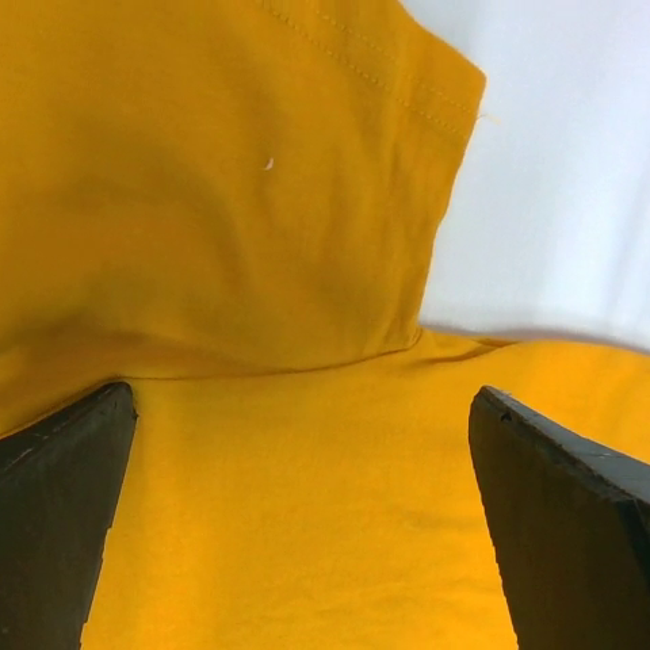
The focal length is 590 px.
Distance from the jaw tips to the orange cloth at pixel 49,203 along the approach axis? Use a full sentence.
Along the gripper's pointing direction, the orange cloth at pixel 49,203 lies ahead of the fingertips by 0.023 meters.
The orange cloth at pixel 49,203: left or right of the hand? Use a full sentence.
In the photo, the orange cloth at pixel 49,203 is found to the left of the gripper.
